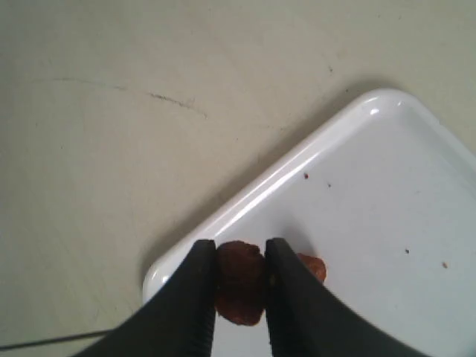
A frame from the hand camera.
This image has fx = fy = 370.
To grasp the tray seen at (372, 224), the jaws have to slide right.
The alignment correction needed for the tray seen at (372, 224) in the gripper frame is 98mm right and 60mm down.
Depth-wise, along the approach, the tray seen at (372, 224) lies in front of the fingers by 133mm.
